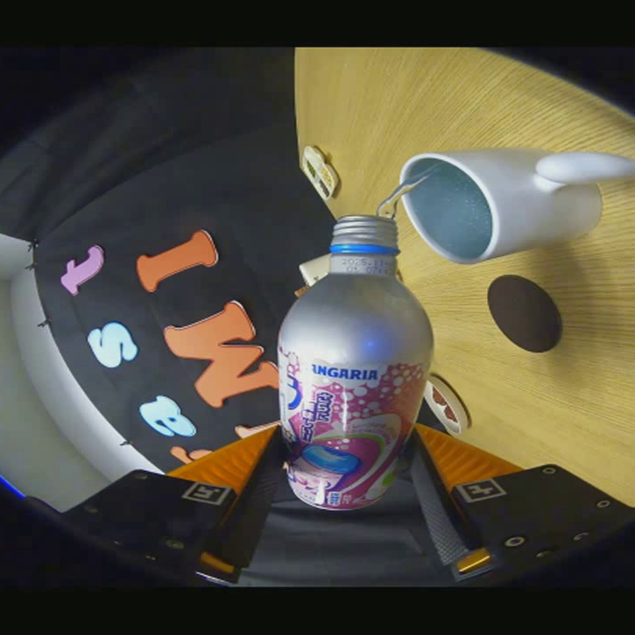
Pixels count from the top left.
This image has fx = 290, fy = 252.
Prompt: Is the white cup at x=502, y=201 closer to the image's left edge than to its right edge?
Response: no

Prompt: Scanning the photo from its right edge to its left, does the centre come before or after the white cup at x=502, y=201?
Response: after

